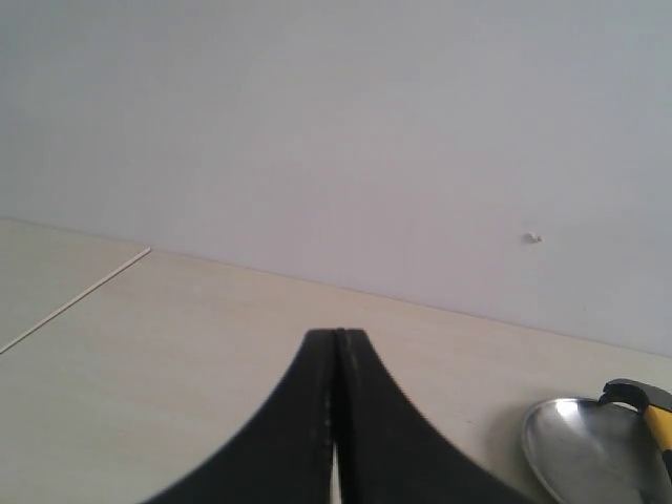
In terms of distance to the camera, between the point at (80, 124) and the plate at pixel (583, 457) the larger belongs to the point at (80, 124).
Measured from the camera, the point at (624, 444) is 0.486 metres away.
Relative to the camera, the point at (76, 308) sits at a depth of 0.570 metres.
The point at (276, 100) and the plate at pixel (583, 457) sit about 0.494 metres from each other.
